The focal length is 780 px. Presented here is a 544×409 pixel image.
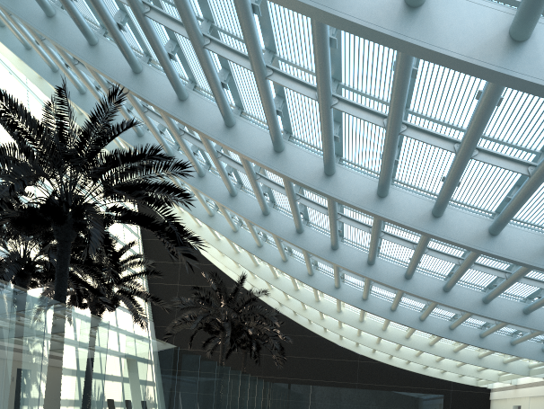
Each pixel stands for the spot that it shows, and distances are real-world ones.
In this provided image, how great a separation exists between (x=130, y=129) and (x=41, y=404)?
11341mm

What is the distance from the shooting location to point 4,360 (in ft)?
30.3

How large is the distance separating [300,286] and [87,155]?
18284mm

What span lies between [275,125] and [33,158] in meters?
4.16

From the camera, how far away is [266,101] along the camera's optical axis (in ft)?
38.3

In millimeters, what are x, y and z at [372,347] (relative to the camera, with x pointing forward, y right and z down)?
(36632, 4788, 6612)

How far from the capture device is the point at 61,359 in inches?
438

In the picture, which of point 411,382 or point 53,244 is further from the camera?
point 411,382

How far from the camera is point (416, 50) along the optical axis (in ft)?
24.7

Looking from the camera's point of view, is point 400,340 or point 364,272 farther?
point 400,340

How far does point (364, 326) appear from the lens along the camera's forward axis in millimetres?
30924

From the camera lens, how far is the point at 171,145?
20.7m

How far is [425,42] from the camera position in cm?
743

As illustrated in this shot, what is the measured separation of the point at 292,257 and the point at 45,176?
44.1 feet

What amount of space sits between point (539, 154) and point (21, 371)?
712 cm

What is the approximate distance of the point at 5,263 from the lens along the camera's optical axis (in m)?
18.6

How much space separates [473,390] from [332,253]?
85.3 feet

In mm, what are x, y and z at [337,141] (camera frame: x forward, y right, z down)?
(12406, 974, -904)

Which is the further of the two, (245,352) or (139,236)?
(139,236)

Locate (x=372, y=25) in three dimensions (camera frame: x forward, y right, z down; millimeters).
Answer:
(7516, 882, -1522)

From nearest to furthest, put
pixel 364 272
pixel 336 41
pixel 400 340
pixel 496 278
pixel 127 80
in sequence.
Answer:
pixel 336 41
pixel 127 80
pixel 496 278
pixel 364 272
pixel 400 340

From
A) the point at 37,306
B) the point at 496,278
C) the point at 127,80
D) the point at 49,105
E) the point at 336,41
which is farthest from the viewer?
the point at 496,278

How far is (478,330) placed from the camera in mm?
24566
